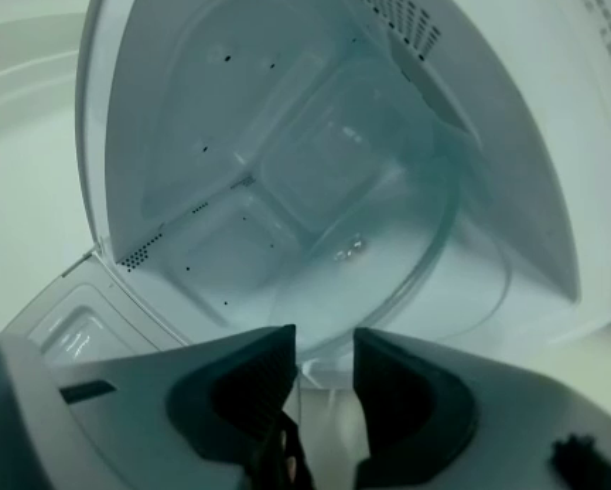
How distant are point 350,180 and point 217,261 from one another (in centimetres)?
22.2

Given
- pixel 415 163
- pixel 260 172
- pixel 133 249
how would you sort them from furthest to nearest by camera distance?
pixel 260 172 > pixel 415 163 > pixel 133 249

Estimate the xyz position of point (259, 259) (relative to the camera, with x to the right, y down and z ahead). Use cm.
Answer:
(-7.2, 2.4, 33.2)

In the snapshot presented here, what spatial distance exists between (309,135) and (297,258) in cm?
20.2

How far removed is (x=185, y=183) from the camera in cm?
22.1

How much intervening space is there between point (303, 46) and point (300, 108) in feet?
0.339

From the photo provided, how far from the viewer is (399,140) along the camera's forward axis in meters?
0.242

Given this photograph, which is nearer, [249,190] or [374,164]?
[374,164]

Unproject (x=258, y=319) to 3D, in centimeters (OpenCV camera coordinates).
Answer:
(-6.3, 9.8, 27.5)

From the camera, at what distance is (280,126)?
0.917 ft

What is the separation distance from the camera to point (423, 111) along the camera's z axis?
205 millimetres

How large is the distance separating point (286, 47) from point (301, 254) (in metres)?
0.300

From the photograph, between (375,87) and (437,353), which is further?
(375,87)

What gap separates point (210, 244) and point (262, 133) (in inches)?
6.59

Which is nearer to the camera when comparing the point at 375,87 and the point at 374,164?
the point at 375,87

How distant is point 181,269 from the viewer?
240 millimetres

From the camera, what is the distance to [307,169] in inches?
12.71

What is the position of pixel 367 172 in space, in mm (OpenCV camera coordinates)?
(88, -105, 288)

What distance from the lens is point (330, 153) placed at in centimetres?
29.3

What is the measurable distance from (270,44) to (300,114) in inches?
5.41

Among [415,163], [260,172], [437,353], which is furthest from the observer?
[260,172]

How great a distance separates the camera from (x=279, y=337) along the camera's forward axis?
0.297ft

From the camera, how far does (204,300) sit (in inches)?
9.68
